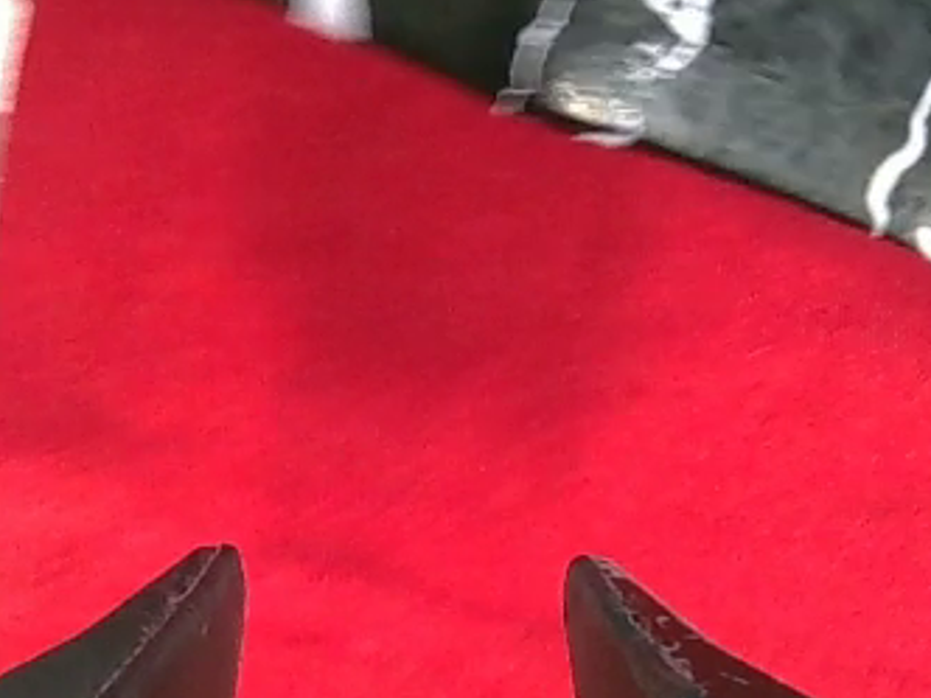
Q1. how much do we shift the wrist sideways to center the fingers on the red cloth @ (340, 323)
(Unit: cm)
A1. left 1.0

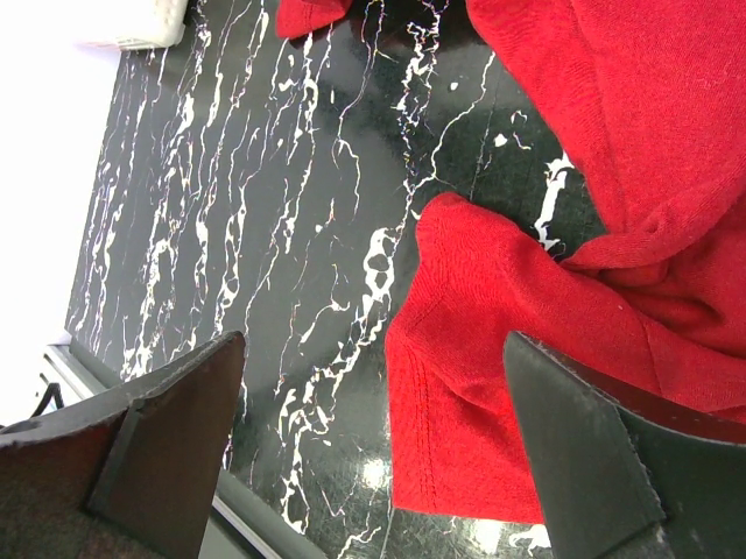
Q2. how much do we shift the wrist sideways to center the fingers on the red cloth @ (635, 82)
(Unit: cm)
A2. right 9.7

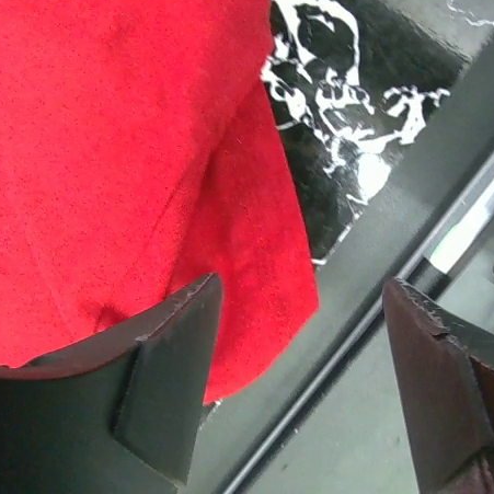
Q3. how much do we shift the wrist sideways to center the fingers on the red cloth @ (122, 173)
(Unit: cm)
A3. left 7.9

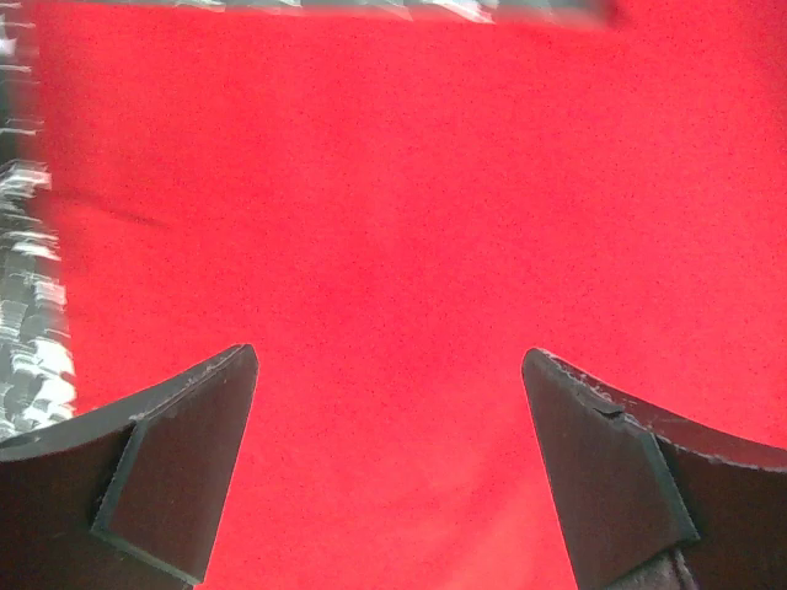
Q4. how much do we shift the wrist sideways to center the fingers on the red cloth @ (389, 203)
(Unit: cm)
A4. left 0.4

